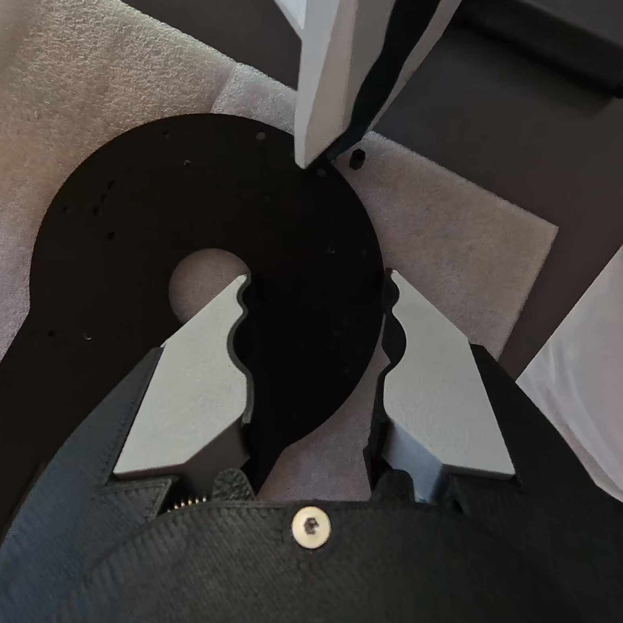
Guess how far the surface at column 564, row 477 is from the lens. 2.4 inches
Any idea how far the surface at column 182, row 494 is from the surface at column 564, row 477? 2.9 inches
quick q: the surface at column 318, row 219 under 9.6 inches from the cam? yes
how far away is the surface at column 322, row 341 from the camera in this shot 5.9 inches
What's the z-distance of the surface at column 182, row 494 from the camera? 2.6 inches
